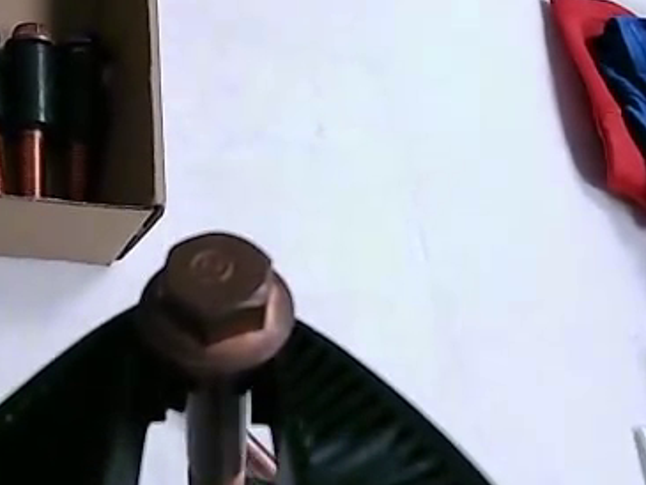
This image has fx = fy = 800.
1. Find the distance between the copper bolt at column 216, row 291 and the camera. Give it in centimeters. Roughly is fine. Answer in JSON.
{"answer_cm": 11}
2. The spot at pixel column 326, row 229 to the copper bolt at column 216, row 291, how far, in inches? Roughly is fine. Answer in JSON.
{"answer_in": 10}
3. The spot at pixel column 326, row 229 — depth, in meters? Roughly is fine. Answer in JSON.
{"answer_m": 0.38}
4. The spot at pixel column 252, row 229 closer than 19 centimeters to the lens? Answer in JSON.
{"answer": false}
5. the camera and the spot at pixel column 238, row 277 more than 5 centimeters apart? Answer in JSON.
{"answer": true}
